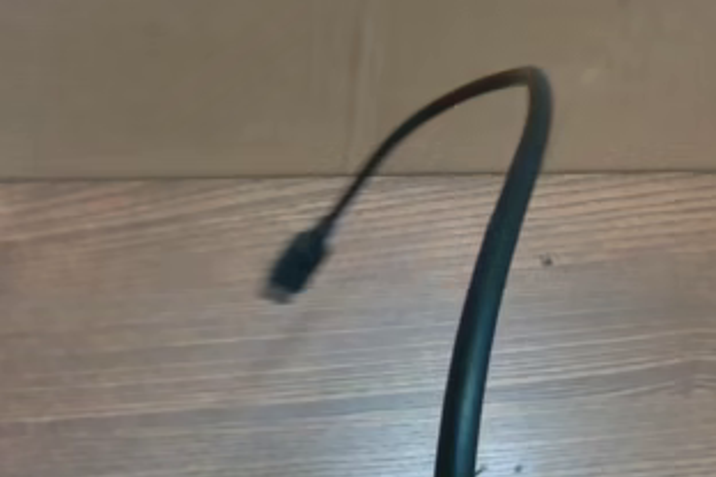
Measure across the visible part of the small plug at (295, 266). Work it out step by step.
Actual size ≈ 6.1 cm
Edges: (274, 299), (322, 227)
Apparent size = √((322 - 274)² + (299 - 227)²) = 87 px
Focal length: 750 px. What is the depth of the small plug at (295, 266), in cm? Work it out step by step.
Distance from the camera = focal length × actual size / apparent size = 750 × 6.1 / 87 = 52.6 cm
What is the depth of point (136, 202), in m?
0.512
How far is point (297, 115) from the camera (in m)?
0.476
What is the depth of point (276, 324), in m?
0.492
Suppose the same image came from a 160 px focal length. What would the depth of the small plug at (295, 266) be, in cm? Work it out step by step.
Distance from the camera = focal length × actual size / apparent size = 160 × 6.1 / 87 = 11.2 cm
